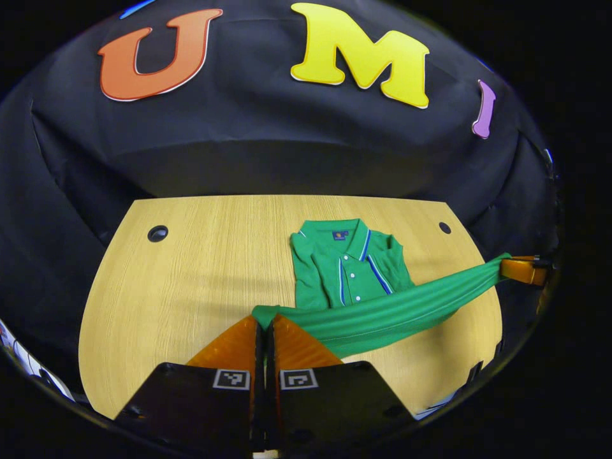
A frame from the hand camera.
Farther one, the spot at 301,136 or the spot at 414,167? Format: JSON
=> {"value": "spot at 414,167"}
What's the depth to the spot at 320,101, in cm? Roughly is fine. Format: JSON
=> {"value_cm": 34}
What is the distance between the camera and the shirt located at 349,274, in cm? Roughly is fine. Format: JSON
=> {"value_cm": 40}
How much distance separates the camera from the bench located at 192,274, in cm? Roughly is fine. Format: JSON
=> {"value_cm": 35}
What's the camera's distance to the spot at 380,154, in cm? Roughly is fine. Format: JSON
=> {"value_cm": 46}
Give me the range from the camera to the spot at 206,254. (Unit: cm) Roughly is fine. Format: JSON
=> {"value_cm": 39}
How much more distant than the spot at 193,373 is the spot at 195,120, in cm? Roughly is fine. Format: JSON
=> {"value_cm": 26}
